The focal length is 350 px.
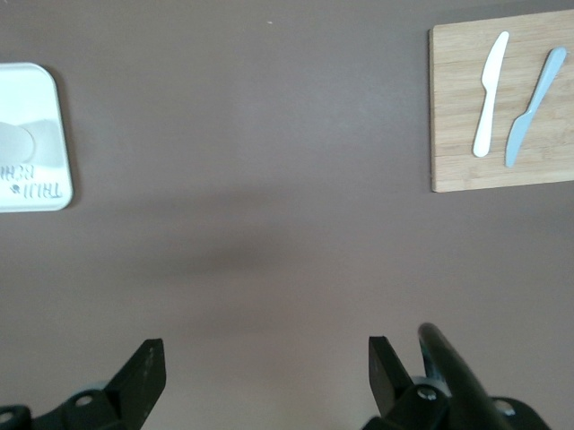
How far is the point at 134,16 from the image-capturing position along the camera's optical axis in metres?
0.498

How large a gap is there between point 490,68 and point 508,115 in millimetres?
73

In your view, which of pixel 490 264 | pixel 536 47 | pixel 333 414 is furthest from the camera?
pixel 333 414

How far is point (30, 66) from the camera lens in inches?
20.01

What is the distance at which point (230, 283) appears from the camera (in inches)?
22.67

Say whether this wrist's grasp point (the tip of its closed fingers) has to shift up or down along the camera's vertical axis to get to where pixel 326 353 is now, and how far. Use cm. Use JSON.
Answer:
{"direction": "down", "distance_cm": 17.7}

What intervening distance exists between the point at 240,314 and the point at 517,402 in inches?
20.66

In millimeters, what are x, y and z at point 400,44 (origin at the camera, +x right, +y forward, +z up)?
(161, 500, 250)

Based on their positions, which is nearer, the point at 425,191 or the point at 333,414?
the point at 425,191

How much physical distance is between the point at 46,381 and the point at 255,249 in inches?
17.97

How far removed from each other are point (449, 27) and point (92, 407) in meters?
0.574

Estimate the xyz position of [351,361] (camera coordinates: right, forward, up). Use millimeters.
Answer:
(107, 600, -252)

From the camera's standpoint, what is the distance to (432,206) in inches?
21.46

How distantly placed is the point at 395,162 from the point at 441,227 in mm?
130

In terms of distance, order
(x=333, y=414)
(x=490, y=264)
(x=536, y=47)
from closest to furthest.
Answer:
1. (x=536, y=47)
2. (x=490, y=264)
3. (x=333, y=414)

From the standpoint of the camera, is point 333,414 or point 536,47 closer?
point 536,47

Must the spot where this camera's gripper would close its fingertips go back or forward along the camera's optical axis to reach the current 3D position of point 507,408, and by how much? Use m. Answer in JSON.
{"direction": "back", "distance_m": 0.070}

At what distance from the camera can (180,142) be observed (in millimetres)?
533

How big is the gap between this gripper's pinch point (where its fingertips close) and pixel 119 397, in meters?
0.068

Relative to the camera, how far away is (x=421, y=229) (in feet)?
1.813

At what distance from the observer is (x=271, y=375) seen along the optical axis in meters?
0.608

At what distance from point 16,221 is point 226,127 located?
380 millimetres

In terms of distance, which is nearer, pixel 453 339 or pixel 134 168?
pixel 134 168

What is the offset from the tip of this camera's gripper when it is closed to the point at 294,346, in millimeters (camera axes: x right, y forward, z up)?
(20, 433, -164)

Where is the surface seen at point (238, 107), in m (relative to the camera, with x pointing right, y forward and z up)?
(-0.077, 0.521, 0.163)

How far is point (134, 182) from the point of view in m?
0.546

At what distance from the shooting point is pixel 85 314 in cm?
59.2
